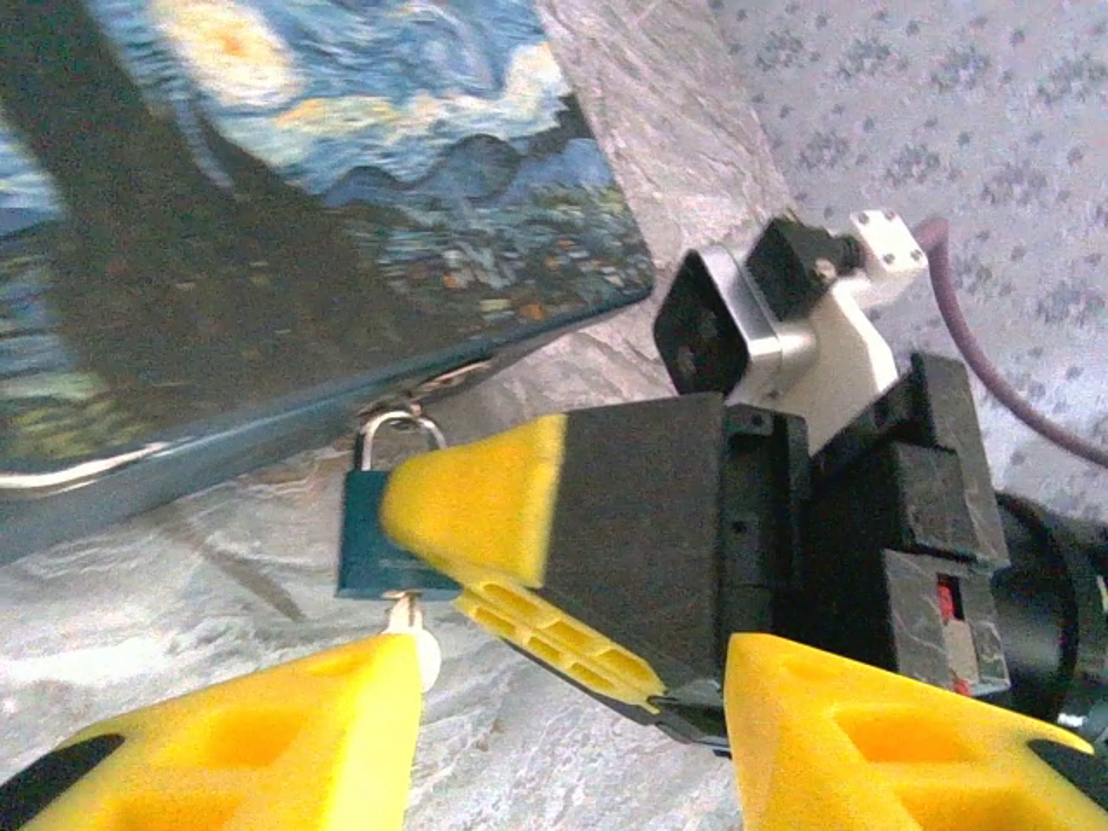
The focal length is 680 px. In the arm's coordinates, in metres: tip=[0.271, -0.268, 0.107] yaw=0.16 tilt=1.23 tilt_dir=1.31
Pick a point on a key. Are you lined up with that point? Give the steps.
Key: pixel (404, 611)
Going straight down, the gripper lands at: (473, 685)
Offset right in the picture ~ 0.004 m
Offset up in the picture ~ 0.018 m
Picture right, in the arm's axes = (cos(yaw), sin(yaw)) = (cos(0.16), sin(0.16)) = (0.987, 0.159)
Picture up, in the arm's axes = (-sin(yaw), cos(yaw)) = (-0.159, 0.987)
Move = offset right * picture right + offset up * picture up = 0.004 * (0.987, 0.159) + 0.018 * (-0.159, 0.987) = (0.001, 0.018) m
Goal = tip + move = (0.271, -0.268) + (0.001, 0.018) = (0.272, -0.250) m
Distance to move = sqrt(0.001**2 + 0.018**2) = 0.018 m
Lined up (within 0.02 m)? 0.018 < 0.02, so yes
